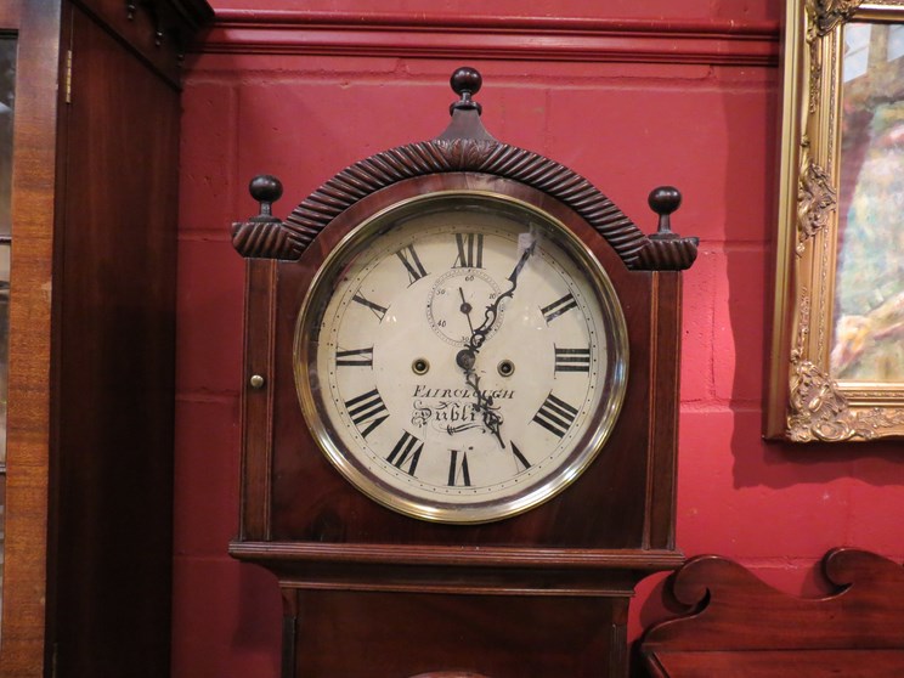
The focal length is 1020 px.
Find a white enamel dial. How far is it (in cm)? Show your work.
Pixel: (461, 357)
Endpoints: (298, 384), (623, 331)
Apparent size = sqrt((623 - 298)^2 + (384 - 331)^2) = 329 px
Actual size ≈ 35.4 cm
Distance = focal length * actual size / apparent size = 1020 * 35.4 / 329 = 109.8 cm
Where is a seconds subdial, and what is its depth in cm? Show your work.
Pixel: (462, 305)
Endpoints: (440, 338), (484, 272)
Apparent size = sqrt((484 - 440)^2 + (338 - 272)^2) = 79 px
Actual size ≈ 8.5 cm
Distance = focal length * actual size / apparent size = 1020 * 8.5 / 79 = 109.7 cm
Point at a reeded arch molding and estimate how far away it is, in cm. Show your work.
Pixel: (462, 158)
Endpoints: (250, 187), (677, 198)
Apparent size = sqrt((677 - 250)^2 + (198 - 187)^2) = 427 px
Actual size ≈ 44.7 cm
Distance = focal length * actual size / apparent size = 1020 * 44.7 / 427 = 106.8 cm
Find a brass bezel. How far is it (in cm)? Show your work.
Pixel: (448, 508)
Endpoints: (295, 333), (621, 404)
Apparent size = sqrt((621 - 295)^2 + (404 - 333)^2) = 334 px
Actual size ≈ 35.1 cm
Distance = focal length * actual size / apparent size = 1020 * 35.1 / 334 = 107.2 cm
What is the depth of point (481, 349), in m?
1.091
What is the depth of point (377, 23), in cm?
133.1
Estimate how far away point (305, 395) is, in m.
1.075
